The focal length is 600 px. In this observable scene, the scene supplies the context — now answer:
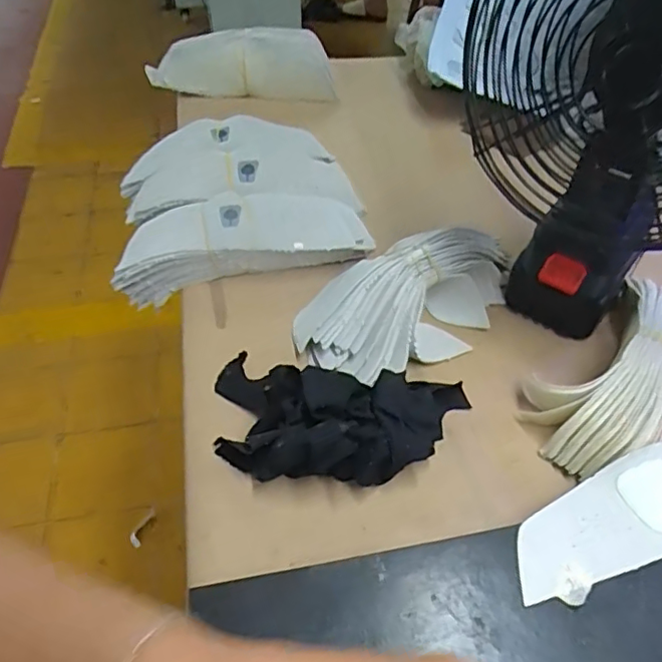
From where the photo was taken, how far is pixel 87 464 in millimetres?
1242

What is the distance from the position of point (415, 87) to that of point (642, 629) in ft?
2.112

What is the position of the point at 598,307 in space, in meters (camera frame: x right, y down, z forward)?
(0.200, -0.017, 0.447)

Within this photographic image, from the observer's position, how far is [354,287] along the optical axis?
45.1cm

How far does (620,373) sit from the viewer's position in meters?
0.390

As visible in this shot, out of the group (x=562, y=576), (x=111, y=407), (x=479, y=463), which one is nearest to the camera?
(x=562, y=576)

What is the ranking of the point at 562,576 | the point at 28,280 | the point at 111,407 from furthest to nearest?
1. the point at 28,280
2. the point at 111,407
3. the point at 562,576

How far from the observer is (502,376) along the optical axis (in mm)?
444

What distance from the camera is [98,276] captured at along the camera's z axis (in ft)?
5.074

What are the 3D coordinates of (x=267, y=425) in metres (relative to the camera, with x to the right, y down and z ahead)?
(-0.040, 0.060, 0.374)

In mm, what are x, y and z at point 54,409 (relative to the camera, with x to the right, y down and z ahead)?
(-593, 169, 1280)

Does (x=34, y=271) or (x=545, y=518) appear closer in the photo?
(x=545, y=518)

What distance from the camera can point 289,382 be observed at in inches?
16.10

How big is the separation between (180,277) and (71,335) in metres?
1.097

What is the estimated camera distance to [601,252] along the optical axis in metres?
0.430

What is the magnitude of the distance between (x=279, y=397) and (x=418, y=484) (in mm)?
108

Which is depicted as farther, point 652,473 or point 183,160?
point 183,160

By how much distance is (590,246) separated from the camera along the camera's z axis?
1.424ft

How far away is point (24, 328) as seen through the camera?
4.759 feet

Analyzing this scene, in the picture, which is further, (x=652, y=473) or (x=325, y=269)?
(x=325, y=269)

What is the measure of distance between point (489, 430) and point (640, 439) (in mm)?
93

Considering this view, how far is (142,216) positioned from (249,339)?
0.158 meters

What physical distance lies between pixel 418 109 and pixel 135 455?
90.2cm
